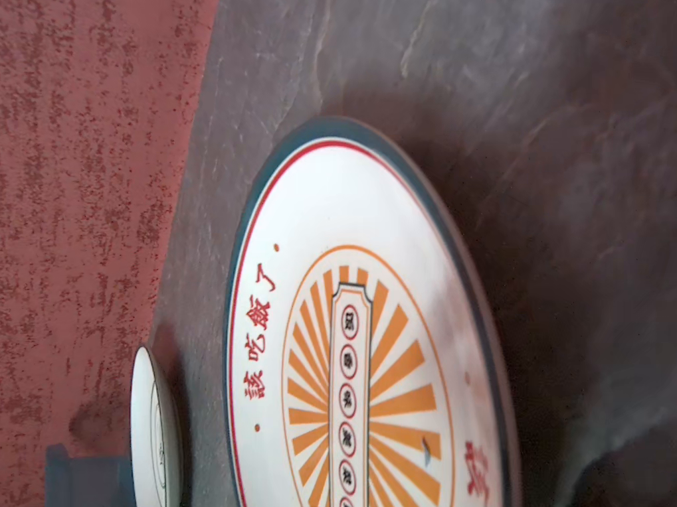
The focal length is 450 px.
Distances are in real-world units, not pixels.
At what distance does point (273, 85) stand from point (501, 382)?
0.195 metres

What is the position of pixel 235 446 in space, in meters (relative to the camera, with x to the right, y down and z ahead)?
(-0.047, 0.087, 0.224)

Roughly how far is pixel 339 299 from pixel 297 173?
0.047 meters

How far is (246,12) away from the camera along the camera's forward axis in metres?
0.270

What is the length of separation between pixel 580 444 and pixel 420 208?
6.1 centimetres

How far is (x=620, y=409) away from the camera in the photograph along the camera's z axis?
76mm

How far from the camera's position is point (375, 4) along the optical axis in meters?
0.157

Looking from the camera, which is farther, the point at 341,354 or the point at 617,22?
the point at 341,354

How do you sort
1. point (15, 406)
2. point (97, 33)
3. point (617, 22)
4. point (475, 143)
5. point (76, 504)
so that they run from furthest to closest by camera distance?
point (15, 406), point (76, 504), point (97, 33), point (475, 143), point (617, 22)

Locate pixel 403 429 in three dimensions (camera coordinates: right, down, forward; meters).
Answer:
(0.020, 0.049, 0.128)

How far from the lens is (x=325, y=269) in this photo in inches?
6.80

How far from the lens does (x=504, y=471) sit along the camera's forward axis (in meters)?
0.078

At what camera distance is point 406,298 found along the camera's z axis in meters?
0.127

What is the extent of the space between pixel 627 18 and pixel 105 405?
2.431 ft

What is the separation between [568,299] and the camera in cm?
8.7

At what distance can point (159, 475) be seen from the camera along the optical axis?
17.87 inches

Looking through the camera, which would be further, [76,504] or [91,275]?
[76,504]

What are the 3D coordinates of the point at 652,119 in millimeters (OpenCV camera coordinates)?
(58, -23, 73)

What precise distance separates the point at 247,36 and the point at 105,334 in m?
0.415

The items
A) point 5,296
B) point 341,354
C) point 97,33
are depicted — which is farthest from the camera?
point 5,296

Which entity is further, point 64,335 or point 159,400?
point 64,335

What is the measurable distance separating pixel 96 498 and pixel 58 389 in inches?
5.20

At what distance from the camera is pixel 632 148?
0.076 m
